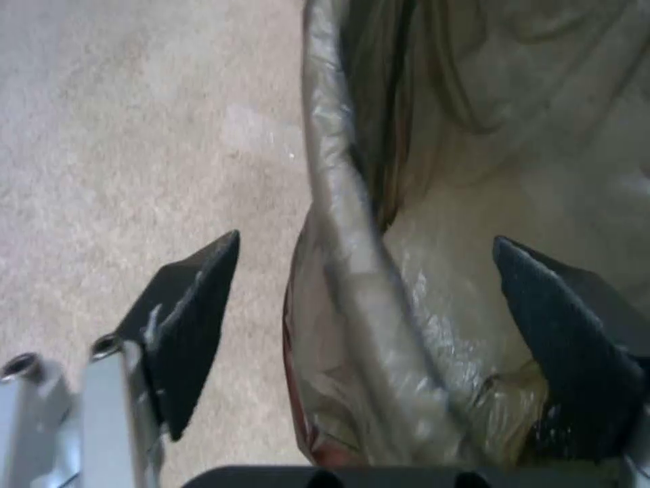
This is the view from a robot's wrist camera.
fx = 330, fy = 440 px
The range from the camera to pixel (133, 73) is 39.0 cm.
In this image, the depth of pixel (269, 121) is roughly 39.5 cm.
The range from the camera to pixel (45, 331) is 27.8 cm.
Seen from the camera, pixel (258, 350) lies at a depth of 29.8 cm.
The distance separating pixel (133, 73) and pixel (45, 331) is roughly 23.4 cm.
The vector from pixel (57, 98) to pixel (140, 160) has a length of 11.1 cm.
